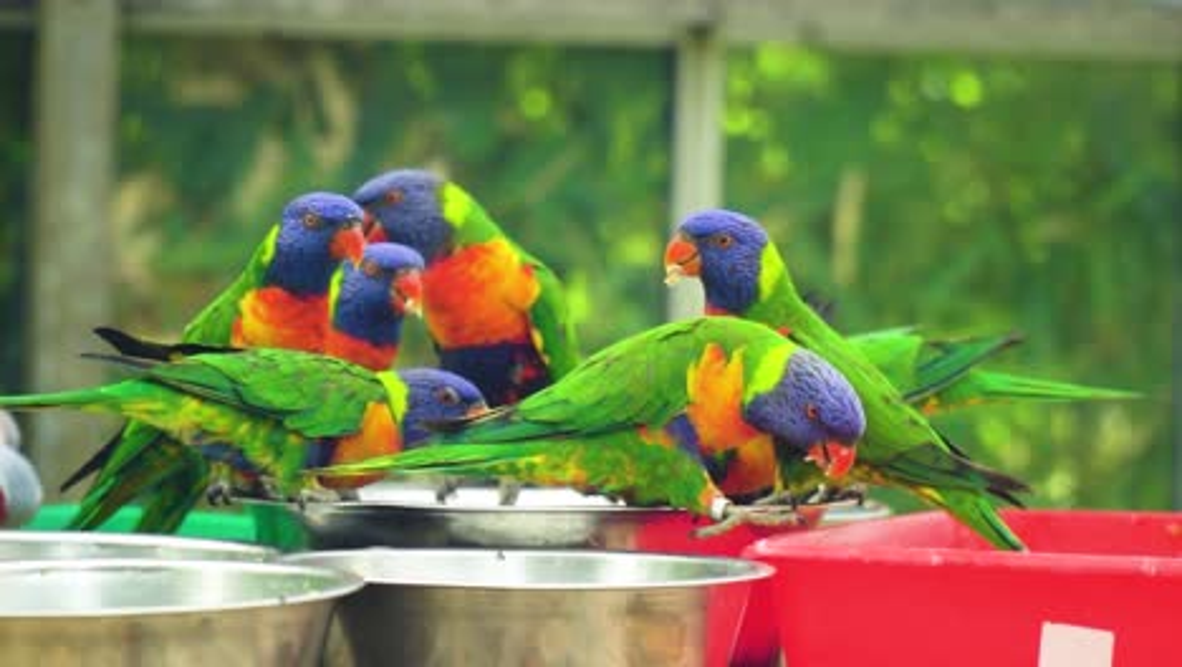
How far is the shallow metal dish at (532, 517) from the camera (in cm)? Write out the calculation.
Edge pixels: (251, 513), (821, 521)
Real size ≈ 31.4 cm
Size in pixels = sqrt((821 - 251)^2 + (521 - 513)^2) = 570 px
Focal length ≈ 9490 px
Distance = focal length * real size / size in pixels = 9490 * 31.4 / 570 = 522.8 cm
